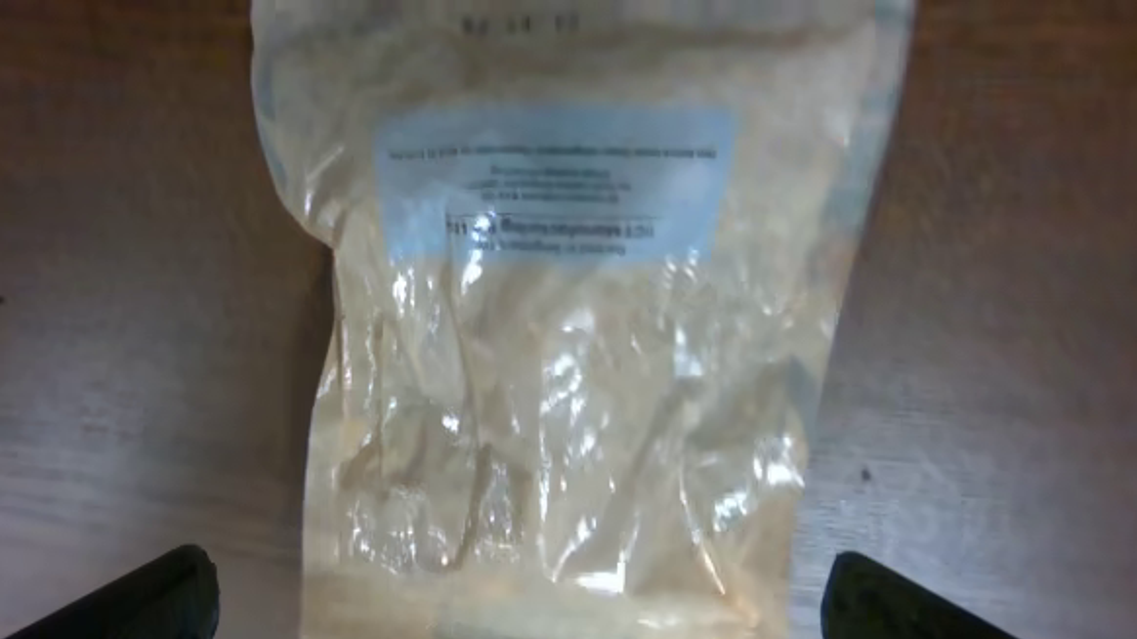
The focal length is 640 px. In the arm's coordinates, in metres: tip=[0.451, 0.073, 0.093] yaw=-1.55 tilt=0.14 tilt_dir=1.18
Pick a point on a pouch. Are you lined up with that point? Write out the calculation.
Pouch: pixel (561, 374)
Spot straight below the gripper: (563, 354)
Offset right in the picture ≈ 0.000 m
Offset up in the picture ≈ -0.006 m
Picture right, in the arm's axes = (cos(yaw), sin(yaw)) = (cos(-1.55), sin(-1.55)) = (0.021, -1.000)
Picture up, in the arm's axes = (-sin(yaw), cos(yaw)) = (1.000, 0.021)
Move = offset right × picture right + offset up × picture up = 0.000 × (0.021, -1.000) + (-0.006) × (1.000, 0.021) = (-0.006, 0.000) m
Goal = tip + move = (0.451, 0.073) + (-0.006, 0.000) = (0.445, 0.073) m
Length of the move = √((-0.006)² + 0.000²) = 0.006 m
Lined up (within 0.02 m)? 0.006 < 0.02, so yes
